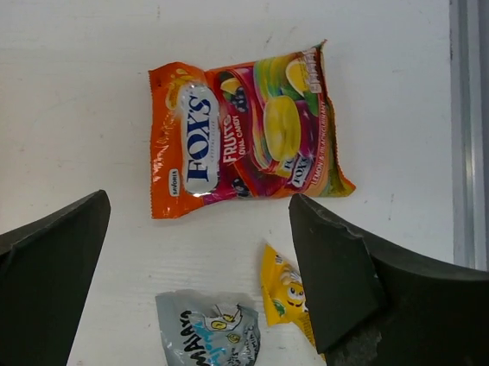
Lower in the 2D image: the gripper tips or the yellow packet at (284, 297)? the yellow packet at (284, 297)
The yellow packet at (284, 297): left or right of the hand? right
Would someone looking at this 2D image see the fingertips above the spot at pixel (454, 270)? yes
